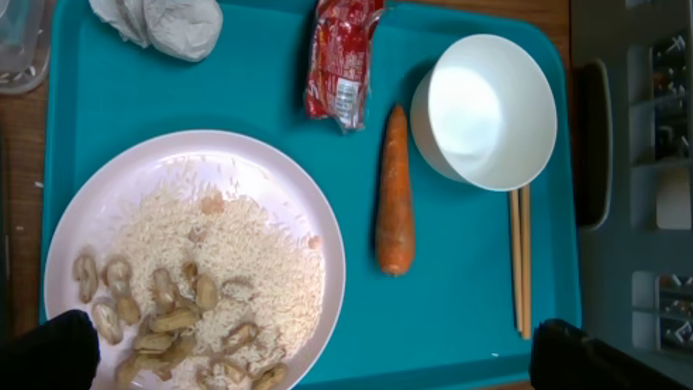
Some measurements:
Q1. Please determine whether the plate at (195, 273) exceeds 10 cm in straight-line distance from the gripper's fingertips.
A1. yes

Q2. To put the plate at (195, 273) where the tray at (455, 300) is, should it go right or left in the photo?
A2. right

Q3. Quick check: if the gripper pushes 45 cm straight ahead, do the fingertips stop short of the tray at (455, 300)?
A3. no

